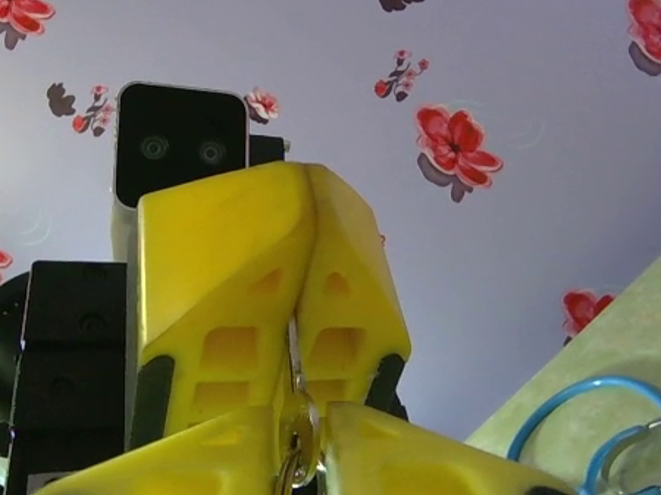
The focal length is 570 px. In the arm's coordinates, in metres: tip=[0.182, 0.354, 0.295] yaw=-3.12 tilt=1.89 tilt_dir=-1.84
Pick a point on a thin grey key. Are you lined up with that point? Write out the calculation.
Thin grey key: pixel (294, 350)
Going straight down, the gripper lands at: (299, 430)
Gap right in the image ≈ 0.008 m
Gap up in the image ≈ 0.005 m
Image right, in the arm's axes = (cos(yaw), sin(yaw)) = (cos(-3.12), sin(-3.12)) = (-1.000, -0.022)
Image up, in the arm's axes = (-sin(yaw), cos(yaw)) = (0.022, -1.000)
Move = gap right × image right + gap up × image up = 0.008 × (-1.000, -0.022) + 0.005 × (0.022, -1.000) = (-0.008, -0.005) m
New position = tip + move = (0.182, 0.354) + (-0.008, -0.005) = (0.174, 0.349) m
Length of the move = √((-0.008)² + (-0.005)²) = 0.009 m
Lined up (within 0.02 m)? 0.009 < 0.02, so yes
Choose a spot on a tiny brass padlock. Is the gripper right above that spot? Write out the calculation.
Tiny brass padlock: pixel (300, 441)
Going straight down, the gripper lands at: (299, 430)
Gap right in the image ≈ -0.005 m
Gap up in the image ≈ 0.014 m
Image right, in the arm's axes = (cos(yaw), sin(yaw)) = (cos(-3.12), sin(-3.12)) = (-1.000, -0.022)
Image up, in the arm's axes = (-sin(yaw), cos(yaw)) = (0.022, -1.000)
Move = gap right × image right + gap up × image up = -0.005 × (-1.000, -0.022) + 0.014 × (0.022, -1.000) = (0.005, -0.014) m
New position = tip + move = (0.182, 0.354) + (0.005, -0.014) = (0.187, 0.340) m
Length of the move = √(0.005² + (-0.014)²) = 0.015 m
Lined up (within 0.02 m)? 0.015 < 0.02, so yes
